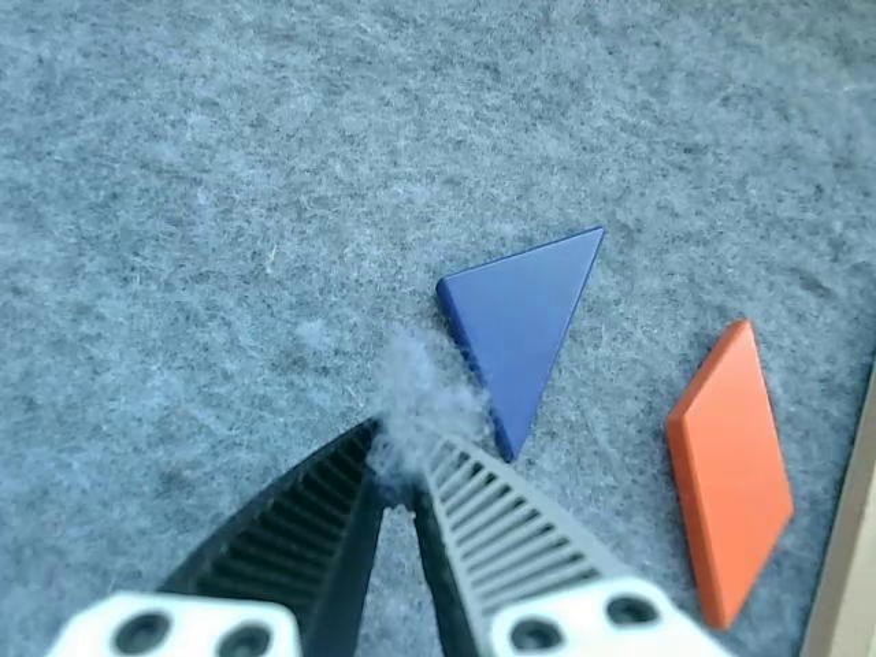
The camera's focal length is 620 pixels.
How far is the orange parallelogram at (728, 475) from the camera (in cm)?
14.9
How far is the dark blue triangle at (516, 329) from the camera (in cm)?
14.7
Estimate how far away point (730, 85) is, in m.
0.18
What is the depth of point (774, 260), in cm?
16.8
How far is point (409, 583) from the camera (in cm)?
13.7
